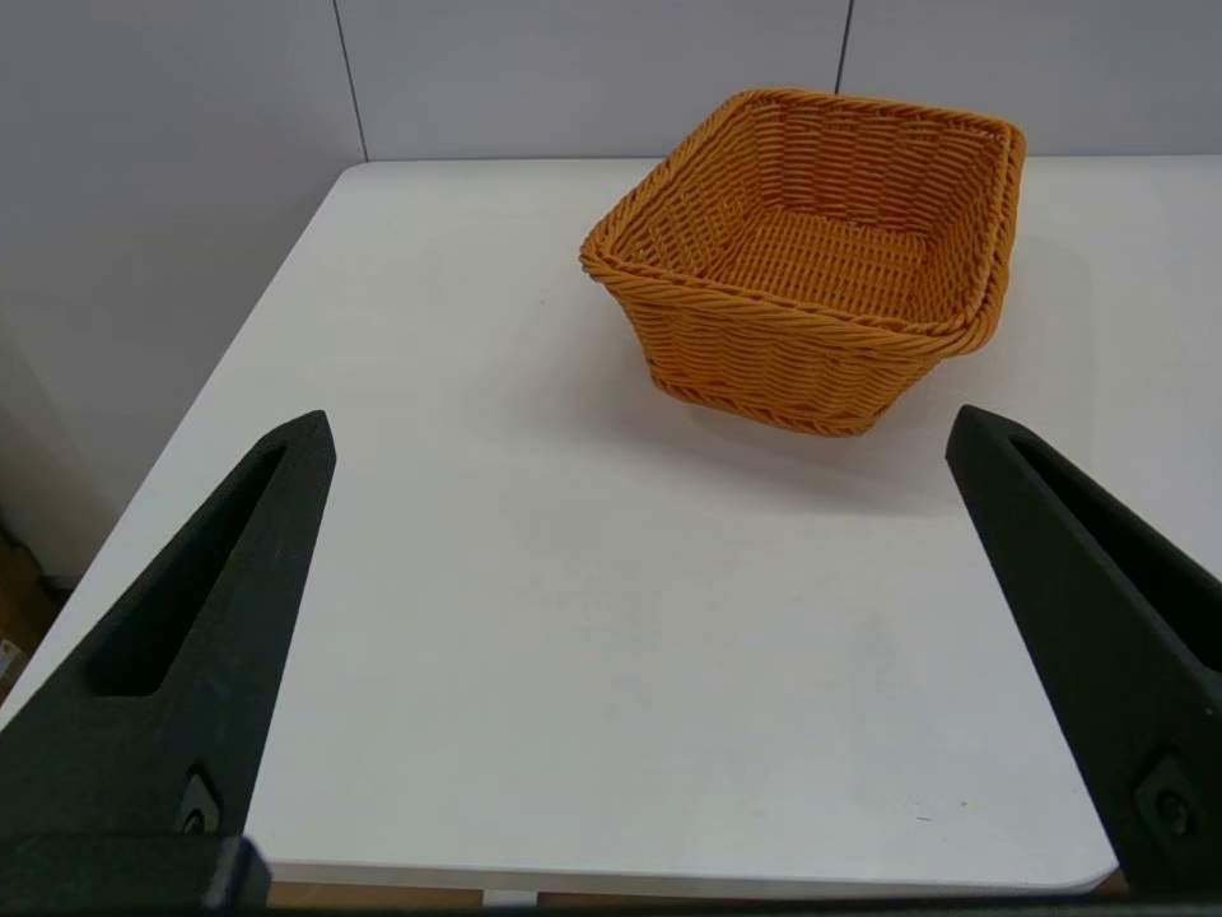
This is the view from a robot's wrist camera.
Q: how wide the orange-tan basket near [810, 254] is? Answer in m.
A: 0.200 m.
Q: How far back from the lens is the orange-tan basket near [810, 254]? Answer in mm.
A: 557 mm.
